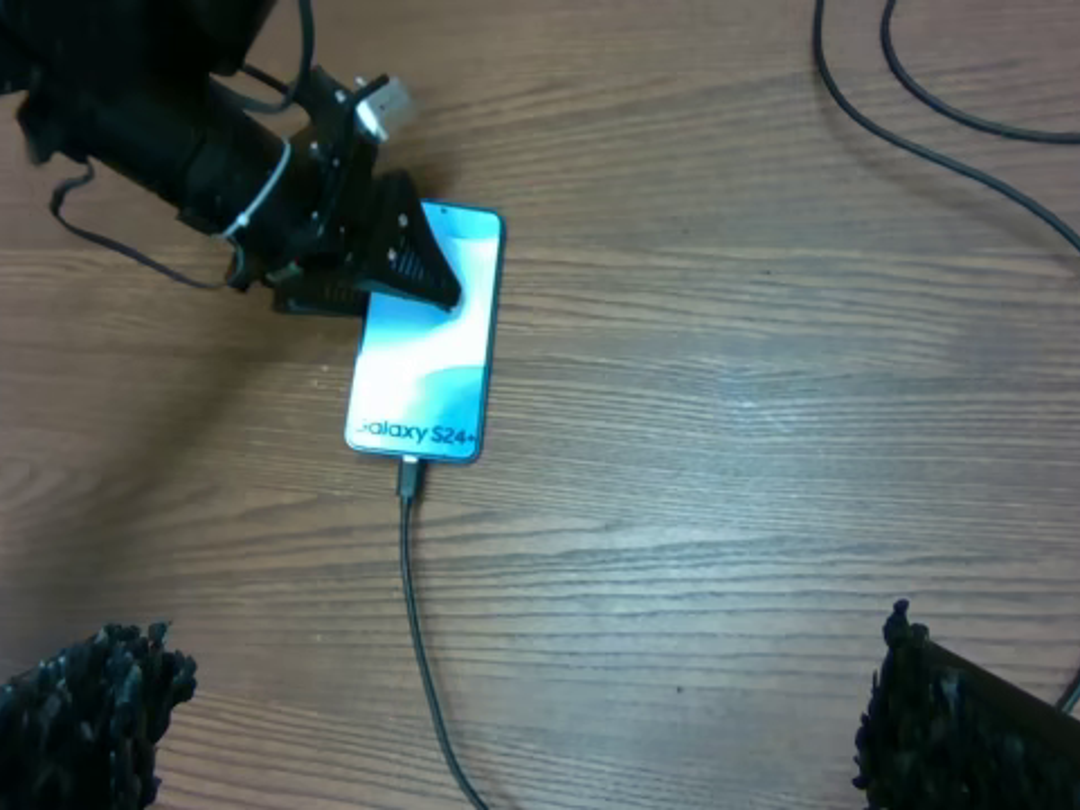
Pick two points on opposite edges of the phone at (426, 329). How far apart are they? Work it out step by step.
Real size: about 7.6 cm
Endpoints: (366, 322), (491, 338)
Size in pixels = sqrt((491 - 366)^2 + (338 - 322)^2) = 126 px
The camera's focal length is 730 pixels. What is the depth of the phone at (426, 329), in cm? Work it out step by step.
Depth = focal length * real size / size in pixels = 730 * 7.6 / 126 = 44.0 cm
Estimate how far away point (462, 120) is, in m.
0.489
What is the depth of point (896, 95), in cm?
42.6
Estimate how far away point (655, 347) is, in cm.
41.8
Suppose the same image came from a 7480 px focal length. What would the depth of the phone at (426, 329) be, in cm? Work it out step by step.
Depth = focal length * real size / size in pixels = 7480 * 7.6 / 126 = 451.2 cm
